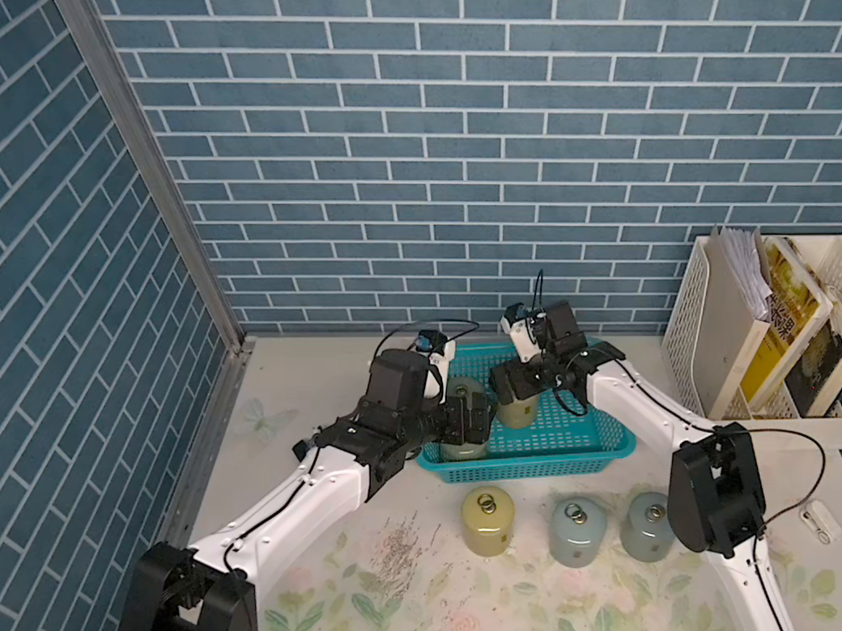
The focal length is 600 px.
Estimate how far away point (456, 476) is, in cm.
97.5
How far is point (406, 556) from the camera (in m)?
0.929
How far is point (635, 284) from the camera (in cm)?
118.2
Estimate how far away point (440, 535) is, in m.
0.952
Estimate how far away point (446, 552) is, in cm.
94.2
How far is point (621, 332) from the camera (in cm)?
126.7
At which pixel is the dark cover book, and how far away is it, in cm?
(815, 378), 102.3 cm
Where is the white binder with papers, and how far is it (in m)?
(737, 284), 0.887 m
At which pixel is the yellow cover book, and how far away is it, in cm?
(800, 303), 94.2 cm
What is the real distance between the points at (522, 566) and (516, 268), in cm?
56.4
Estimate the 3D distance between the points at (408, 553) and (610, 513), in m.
0.334
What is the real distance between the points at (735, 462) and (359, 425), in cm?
41.9
